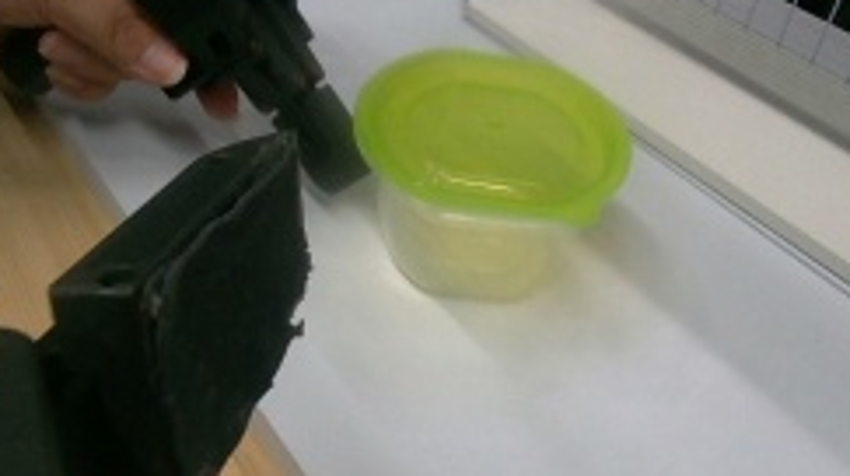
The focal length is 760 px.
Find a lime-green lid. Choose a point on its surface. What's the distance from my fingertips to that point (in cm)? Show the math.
Where the fingertips would meet: pixel (579, 201), depth ≈ 11.2 cm
Lime-green lid: pixel (487, 131), depth ≈ 32.2 cm
Ahead = object depth - fingertip depth = 32.2 - 11.2 = 21.0 cm
Right of the fingertips ≈ -2.2 cm
Down from the fingertips ≈ -1.4 cm
Distance = √(ahead² + right² + down²) = √(21.0² + (-2.2)² + (-1.4)²) = 21.2 cm
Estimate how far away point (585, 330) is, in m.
0.293
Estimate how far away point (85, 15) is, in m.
0.271
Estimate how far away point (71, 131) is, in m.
0.337
